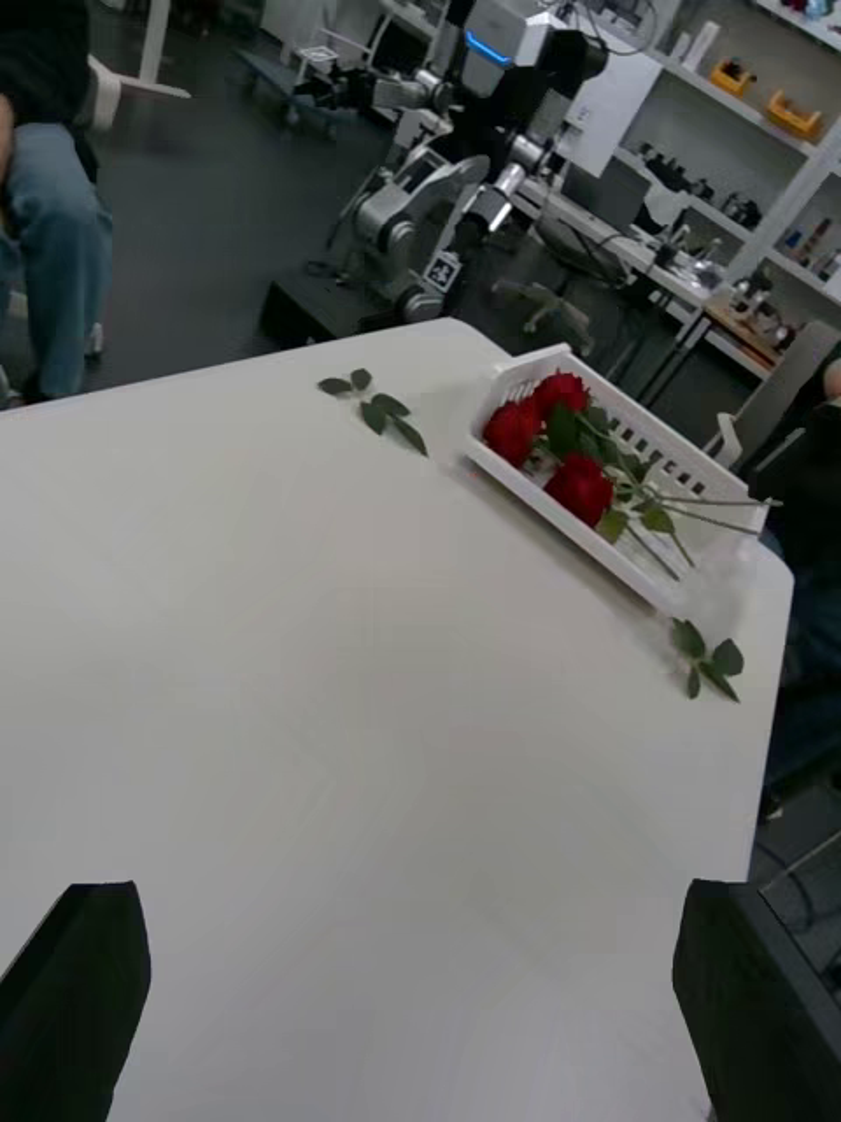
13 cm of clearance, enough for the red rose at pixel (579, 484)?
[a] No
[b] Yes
[b]
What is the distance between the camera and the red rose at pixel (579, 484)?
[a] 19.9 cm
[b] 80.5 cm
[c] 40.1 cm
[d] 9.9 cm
[b]
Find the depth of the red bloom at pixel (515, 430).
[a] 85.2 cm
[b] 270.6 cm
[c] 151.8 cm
[a]
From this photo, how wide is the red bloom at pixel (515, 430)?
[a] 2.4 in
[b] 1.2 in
[a]
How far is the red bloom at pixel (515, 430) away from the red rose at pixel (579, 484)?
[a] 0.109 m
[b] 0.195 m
[a]
